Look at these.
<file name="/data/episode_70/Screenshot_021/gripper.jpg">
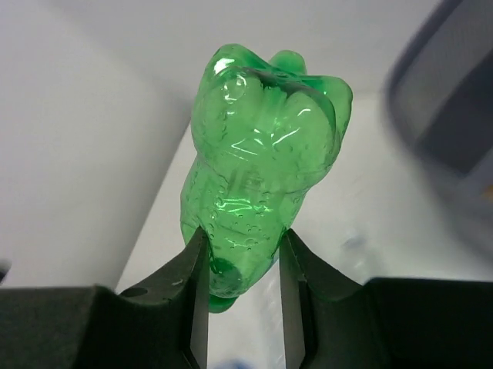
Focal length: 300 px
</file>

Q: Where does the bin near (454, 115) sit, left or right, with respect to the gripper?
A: right
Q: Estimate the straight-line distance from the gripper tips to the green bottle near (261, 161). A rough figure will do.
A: 5 centimetres
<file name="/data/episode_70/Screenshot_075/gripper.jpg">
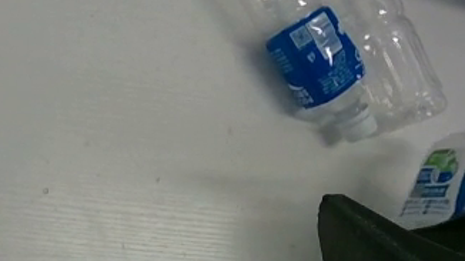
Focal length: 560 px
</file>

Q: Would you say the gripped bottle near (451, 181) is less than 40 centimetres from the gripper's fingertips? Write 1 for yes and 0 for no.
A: 1
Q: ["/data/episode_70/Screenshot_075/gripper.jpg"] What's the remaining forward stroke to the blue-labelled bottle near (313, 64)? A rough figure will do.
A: 25 centimetres
